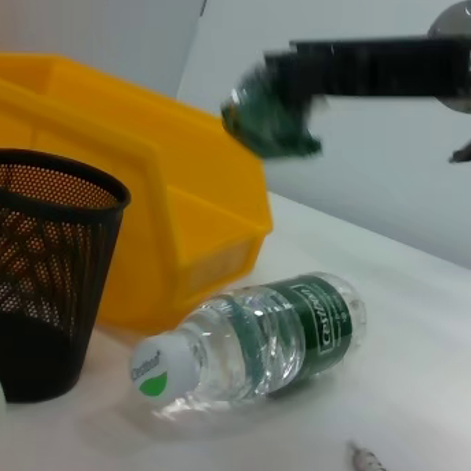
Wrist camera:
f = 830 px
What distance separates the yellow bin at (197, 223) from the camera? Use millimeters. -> About 602 mm.
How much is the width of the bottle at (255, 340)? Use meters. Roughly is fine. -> My estimate is 0.06 m.
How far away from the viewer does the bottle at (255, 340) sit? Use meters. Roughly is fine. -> That's 0.45 m.
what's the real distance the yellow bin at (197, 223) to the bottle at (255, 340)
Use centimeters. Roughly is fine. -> That's roughly 17 cm.
